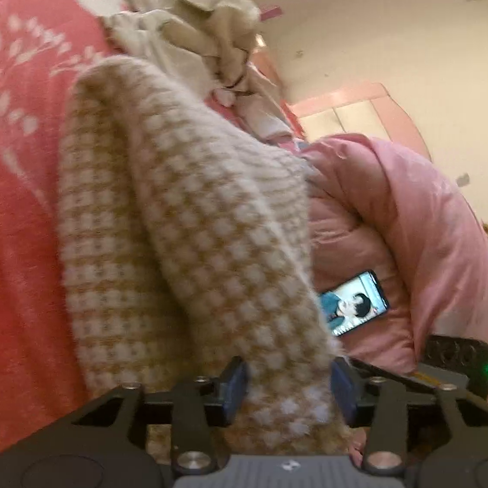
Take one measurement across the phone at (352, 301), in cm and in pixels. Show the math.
True size ≈ 7.3 cm
Endpoints: (343, 283), (364, 324)
Size in pixels = √((364 − 343)² + (324 − 283)²) = 46 px
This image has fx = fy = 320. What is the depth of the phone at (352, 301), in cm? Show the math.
Distance = focal length × true size / size in pixels = 320 × 7.3 / 46 = 50.8 cm
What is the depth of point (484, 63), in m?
1.18
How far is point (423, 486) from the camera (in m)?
0.05
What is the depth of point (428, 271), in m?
0.45
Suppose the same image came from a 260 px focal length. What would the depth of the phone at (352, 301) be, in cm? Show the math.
Distance = focal length × true size / size in pixels = 260 × 7.3 / 46 = 41.3 cm
